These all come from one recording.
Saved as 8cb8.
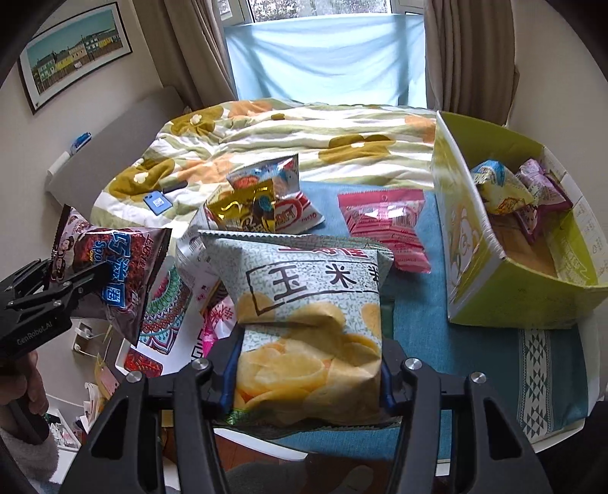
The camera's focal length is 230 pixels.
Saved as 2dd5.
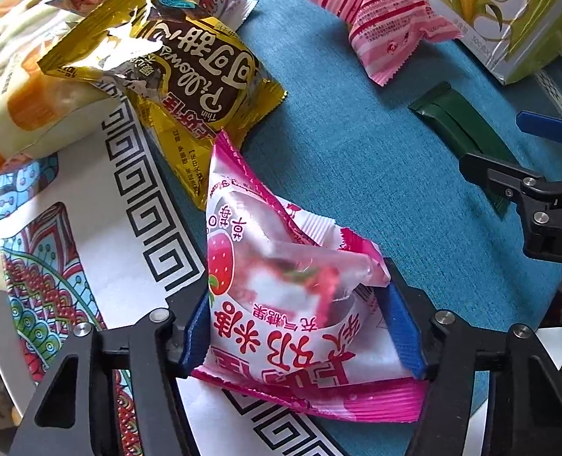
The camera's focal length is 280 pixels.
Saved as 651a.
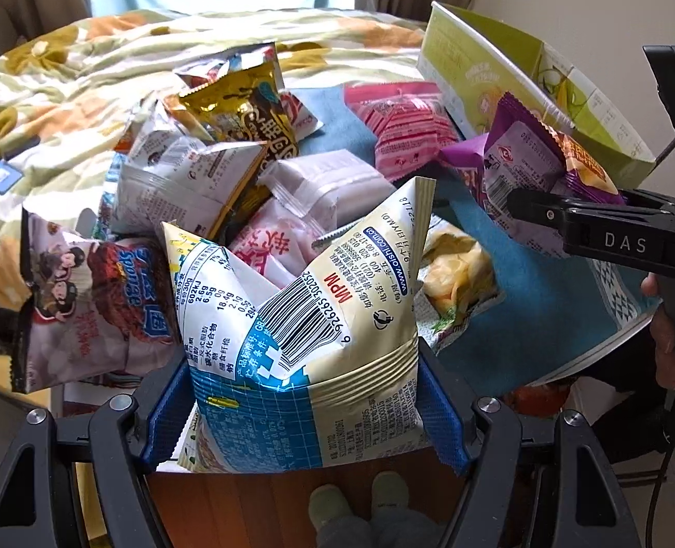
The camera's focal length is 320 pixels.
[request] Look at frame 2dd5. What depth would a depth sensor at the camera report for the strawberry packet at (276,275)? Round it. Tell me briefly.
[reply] The camera is 8 centimetres from the strawberry packet at (276,275).
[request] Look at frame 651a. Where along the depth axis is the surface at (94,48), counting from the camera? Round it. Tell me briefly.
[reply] Looks like 63 centimetres.
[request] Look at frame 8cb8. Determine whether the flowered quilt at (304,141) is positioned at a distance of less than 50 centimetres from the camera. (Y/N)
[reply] N.
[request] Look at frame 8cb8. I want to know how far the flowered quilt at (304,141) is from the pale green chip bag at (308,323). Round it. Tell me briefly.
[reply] About 90 centimetres, straight-line.
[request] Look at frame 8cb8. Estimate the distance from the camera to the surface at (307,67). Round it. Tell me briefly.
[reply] Somewhere near 109 centimetres.
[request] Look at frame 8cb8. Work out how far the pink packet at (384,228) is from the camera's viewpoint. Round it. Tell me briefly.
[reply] I'd say 25 centimetres.
